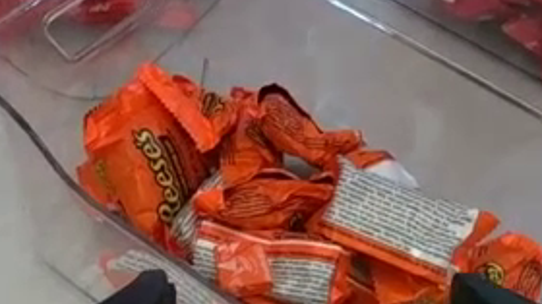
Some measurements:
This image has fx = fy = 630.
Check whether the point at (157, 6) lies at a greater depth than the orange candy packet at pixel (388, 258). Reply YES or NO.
YES
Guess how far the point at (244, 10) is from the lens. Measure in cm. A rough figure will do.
About 42 cm
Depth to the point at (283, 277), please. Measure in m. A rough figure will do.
About 0.26 m
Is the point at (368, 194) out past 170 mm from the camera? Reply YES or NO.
YES
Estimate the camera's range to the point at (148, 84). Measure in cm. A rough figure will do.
About 29 cm
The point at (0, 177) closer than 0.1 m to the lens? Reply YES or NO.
NO
